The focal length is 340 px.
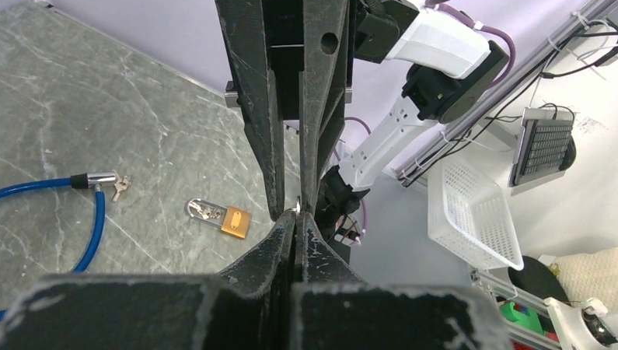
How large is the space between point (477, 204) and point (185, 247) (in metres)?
0.92

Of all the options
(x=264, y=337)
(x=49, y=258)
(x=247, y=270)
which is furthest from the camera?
(x=49, y=258)

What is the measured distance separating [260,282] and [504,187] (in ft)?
4.05

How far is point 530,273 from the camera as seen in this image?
1.38 meters

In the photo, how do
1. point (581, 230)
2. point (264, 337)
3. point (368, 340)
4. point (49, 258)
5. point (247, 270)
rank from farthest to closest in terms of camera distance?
point (581, 230), point (49, 258), point (247, 270), point (264, 337), point (368, 340)

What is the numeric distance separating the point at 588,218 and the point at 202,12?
1660 mm

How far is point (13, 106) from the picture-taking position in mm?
566

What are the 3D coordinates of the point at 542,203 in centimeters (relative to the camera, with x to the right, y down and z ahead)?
(96.5, 11.7, 136.1)

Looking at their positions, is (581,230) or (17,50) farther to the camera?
(581,230)

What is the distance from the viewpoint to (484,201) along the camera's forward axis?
1.07 meters

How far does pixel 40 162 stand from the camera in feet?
1.74

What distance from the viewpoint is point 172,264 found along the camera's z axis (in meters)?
0.53

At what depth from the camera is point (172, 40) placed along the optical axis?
814 millimetres

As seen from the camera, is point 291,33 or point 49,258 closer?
point 291,33

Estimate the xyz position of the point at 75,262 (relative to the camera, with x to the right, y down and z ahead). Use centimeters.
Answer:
(-32.9, 12.3, 47.1)

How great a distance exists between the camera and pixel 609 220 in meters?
1.39

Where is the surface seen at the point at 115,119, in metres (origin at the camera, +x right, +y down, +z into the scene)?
(-0.374, -0.107, 0.648)

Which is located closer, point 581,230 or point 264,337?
point 264,337

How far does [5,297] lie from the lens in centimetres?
41.2

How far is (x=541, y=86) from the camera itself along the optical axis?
80.0cm

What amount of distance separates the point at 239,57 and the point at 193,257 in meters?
0.47

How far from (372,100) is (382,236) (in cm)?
34.6

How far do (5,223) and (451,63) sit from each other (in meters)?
0.62
